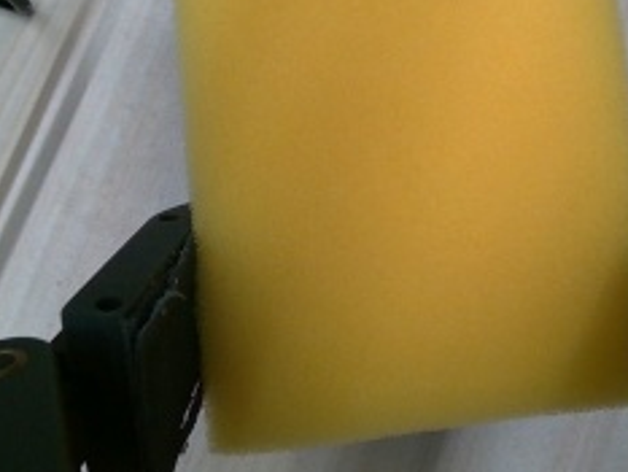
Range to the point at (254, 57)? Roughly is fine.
About 9 centimetres.
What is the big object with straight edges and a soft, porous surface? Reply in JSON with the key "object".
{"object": "sponge"}
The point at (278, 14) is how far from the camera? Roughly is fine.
About 9 centimetres.
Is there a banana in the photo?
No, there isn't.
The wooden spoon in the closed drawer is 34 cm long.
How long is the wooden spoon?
The wooden spoon is 34 cm long.
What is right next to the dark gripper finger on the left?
A yellow block of foam is right next to the gripper finger.
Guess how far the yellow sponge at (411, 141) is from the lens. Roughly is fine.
About 8 centimetres.
